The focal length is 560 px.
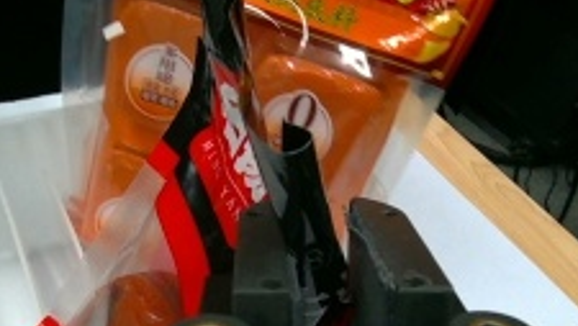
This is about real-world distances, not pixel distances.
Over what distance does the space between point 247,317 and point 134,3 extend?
218 millimetres

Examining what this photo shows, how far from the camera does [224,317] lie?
2.78 inches

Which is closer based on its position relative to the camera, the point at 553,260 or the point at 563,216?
the point at 553,260

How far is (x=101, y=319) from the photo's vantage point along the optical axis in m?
0.148

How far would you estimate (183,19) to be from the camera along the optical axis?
0.257 m

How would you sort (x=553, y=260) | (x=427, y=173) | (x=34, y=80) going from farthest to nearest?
(x=34, y=80) → (x=427, y=173) → (x=553, y=260)

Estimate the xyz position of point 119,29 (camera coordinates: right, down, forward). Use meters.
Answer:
(-0.079, -0.062, 0.262)

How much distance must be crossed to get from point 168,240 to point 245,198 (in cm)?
2.8

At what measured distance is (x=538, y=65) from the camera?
1.548 m

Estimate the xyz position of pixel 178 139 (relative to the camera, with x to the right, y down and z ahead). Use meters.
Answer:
(-0.028, -0.006, 0.139)

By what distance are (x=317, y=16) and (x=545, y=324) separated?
0.240m

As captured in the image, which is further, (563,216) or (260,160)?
(563,216)

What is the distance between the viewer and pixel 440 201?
0.423m

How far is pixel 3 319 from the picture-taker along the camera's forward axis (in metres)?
0.293

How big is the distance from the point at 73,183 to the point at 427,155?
0.298m

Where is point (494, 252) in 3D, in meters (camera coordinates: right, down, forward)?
(0.142, 0.063, 0.387)

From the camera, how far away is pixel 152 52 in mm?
262

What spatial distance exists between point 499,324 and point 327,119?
19.5 cm

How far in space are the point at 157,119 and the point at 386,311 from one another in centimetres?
21.5

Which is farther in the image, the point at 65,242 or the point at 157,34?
the point at 65,242

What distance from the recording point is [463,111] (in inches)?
68.95

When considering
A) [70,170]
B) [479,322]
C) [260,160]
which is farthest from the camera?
[70,170]

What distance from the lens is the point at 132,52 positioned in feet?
0.865
